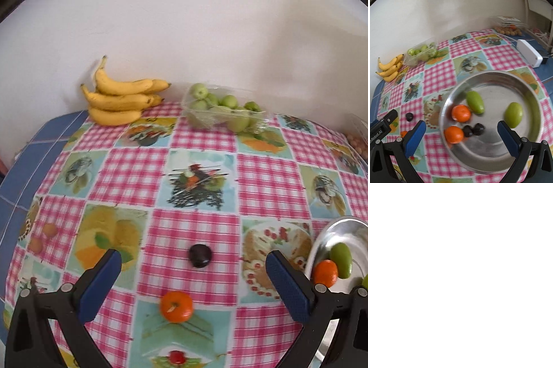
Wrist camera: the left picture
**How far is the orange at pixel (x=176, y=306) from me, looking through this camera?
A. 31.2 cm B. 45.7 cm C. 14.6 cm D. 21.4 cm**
C.

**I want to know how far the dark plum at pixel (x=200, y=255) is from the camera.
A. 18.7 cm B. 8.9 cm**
A.

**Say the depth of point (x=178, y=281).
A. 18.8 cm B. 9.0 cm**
A.

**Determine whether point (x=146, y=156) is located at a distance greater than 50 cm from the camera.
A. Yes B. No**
B.

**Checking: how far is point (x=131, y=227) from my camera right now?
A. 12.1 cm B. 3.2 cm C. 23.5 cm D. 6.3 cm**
C.

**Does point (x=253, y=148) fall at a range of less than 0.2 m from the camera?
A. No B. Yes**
A.

